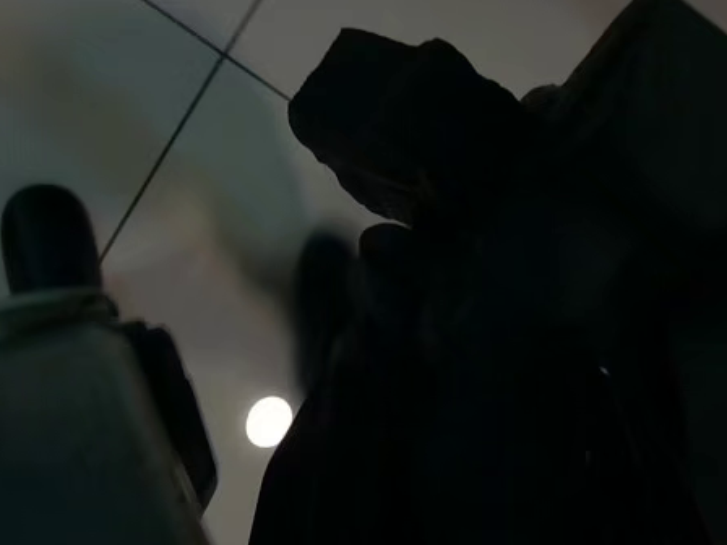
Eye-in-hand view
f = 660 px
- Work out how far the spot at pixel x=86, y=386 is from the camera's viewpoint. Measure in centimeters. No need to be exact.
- 22 centimeters
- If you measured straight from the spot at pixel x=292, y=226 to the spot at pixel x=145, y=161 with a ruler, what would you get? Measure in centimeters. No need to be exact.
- 14 centimeters
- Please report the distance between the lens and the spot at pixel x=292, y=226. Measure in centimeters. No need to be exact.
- 62 centimeters
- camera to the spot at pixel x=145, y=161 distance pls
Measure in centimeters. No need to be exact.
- 57 centimeters
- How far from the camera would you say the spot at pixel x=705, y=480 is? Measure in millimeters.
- 87 millimeters
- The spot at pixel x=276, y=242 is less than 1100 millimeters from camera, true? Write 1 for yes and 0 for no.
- 1
